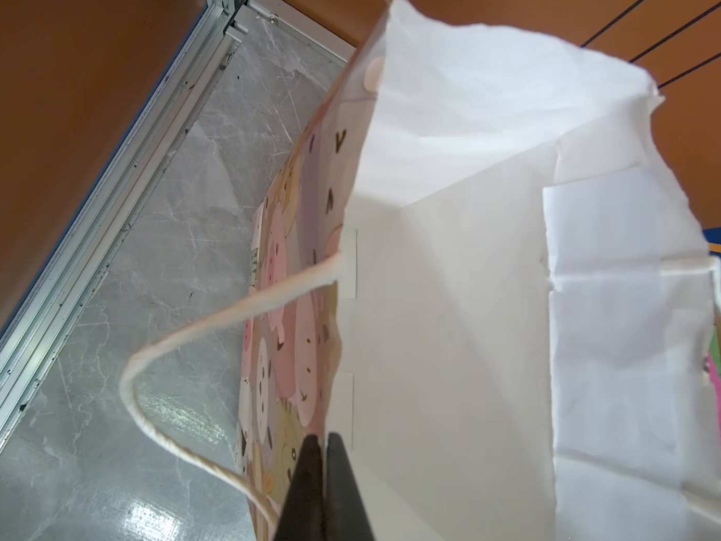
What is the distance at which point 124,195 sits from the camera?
1.066ft

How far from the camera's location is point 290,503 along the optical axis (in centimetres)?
7.0

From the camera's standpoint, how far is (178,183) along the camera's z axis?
32.8 centimetres

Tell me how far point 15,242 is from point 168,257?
0.402ft

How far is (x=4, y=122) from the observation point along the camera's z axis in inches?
8.31

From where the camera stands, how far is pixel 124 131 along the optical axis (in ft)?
1.119

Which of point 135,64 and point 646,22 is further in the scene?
point 135,64

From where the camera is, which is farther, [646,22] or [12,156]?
[646,22]

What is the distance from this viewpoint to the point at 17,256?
280 millimetres

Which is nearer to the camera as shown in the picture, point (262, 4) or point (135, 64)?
point (135, 64)

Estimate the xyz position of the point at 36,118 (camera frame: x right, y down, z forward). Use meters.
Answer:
(-0.244, -0.107, 0.233)

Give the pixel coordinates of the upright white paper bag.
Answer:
(458, 272)

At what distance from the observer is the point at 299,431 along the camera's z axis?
103 mm

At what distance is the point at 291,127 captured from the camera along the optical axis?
0.362 m

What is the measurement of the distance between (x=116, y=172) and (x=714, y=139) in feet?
1.873

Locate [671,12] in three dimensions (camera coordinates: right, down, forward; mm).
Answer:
(223, -175, 272)

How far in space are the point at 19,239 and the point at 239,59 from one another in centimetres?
26.2

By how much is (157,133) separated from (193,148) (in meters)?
0.045
